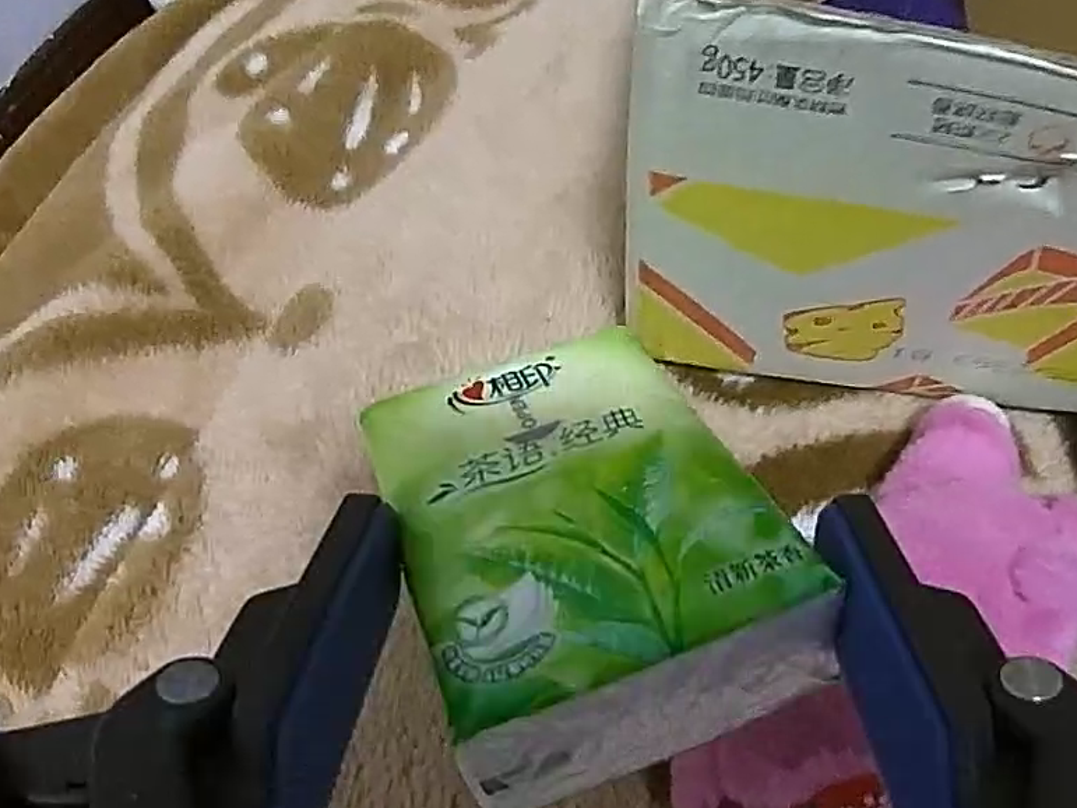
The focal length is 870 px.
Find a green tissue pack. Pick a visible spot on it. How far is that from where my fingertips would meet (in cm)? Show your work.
Where the fingertips would meet: pixel (606, 514), depth ~ 13.1 cm
Green tissue pack: pixel (616, 597), depth ~ 10.2 cm
Forward = object depth - fingertip depth = 10.2 - 13.1 = -2.9 cm
Right of the fingertips ~ 0.1 cm
Down from the fingertips ~ 0.3 cm
Straight-line distance = sqrt(forward**2 + right**2 + down**2) = sqrt((-2.9)**2 + 0.1**2 + 0.3**2) = 2.9 cm
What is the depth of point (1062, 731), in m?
0.064
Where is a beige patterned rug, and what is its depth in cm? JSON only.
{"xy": [344, 181], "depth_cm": 28.0}
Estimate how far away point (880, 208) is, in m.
0.161
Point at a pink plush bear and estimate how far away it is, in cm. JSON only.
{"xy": [787, 786], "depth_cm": 12.7}
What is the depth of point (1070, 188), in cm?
14.5
